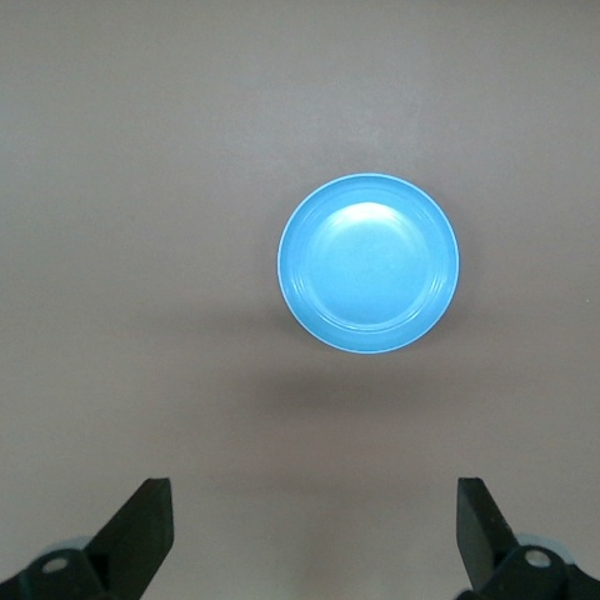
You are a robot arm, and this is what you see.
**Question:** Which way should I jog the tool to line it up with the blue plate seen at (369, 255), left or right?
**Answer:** Right!

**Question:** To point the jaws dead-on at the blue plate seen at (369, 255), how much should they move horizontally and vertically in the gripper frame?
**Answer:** 0.035 m right, then 0.084 m up

